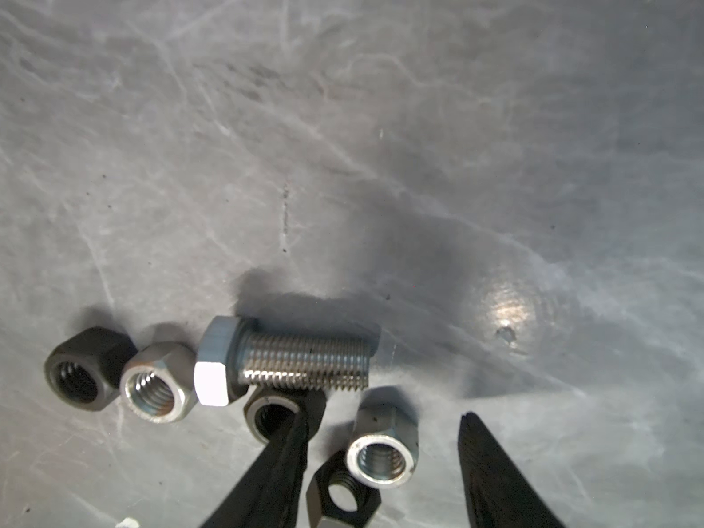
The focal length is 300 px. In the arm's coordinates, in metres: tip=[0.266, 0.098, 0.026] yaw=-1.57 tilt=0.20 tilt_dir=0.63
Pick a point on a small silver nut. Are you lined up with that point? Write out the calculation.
Small silver nut: at (156, 382)
Where the gripper would land: (381, 417)
Gap right in the picture ≈ -0.081 m
Gap up in the picture ≈ 0.005 m
Picture right, in the arm's axes = (cos(yaw), sin(yaw)) = (cos(-1.57), sin(-1.57)) = (0.001, -1.000)
Picture up, in the arm's axes = (-sin(yaw), cos(yaw)) = (1.000, 0.001)
Move = gap right × picture right + gap up × picture up = -0.081 × (0.001, -1.000) + 0.005 × (1.000, 0.001) = (0.005, 0.081) m
Target = tip + move = (0.266, 0.098) + (0.005, 0.081) = (0.271, 0.179) m
Length of the move = √(0.005² + 0.081²) = 0.081 m
Lined up (within 0.02 m)? 0.081 ≥ 0.02, so no
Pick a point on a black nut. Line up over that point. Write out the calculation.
Black nut: at (85, 363)
Where the gripper would land: (381, 417)
Gap right in the picture ≈ -0.098 m
Gap up in the picture ≈ 0.016 m
Picture right, in the arm's axes = (cos(yaw), sin(yaw)) = (cos(-1.57), sin(-1.57)) = (0.001, -1.000)
Picture up, in the arm's axes = (-sin(yaw), cos(yaw)) = (1.000, 0.001)
Move = gap right × picture right + gap up × picture up = -0.098 × (0.001, -1.000) + 0.016 × (1.000, 0.001) = (0.016, 0.098) m
Target = tip + move = (0.266, 0.098) + (0.016, 0.098) = (0.282, 0.196) m
Length of the move = √(0.016² + 0.098²) = 0.099 m
Lined up before moving (within 0.02 m)? 0.099 ≥ 0.02, so no
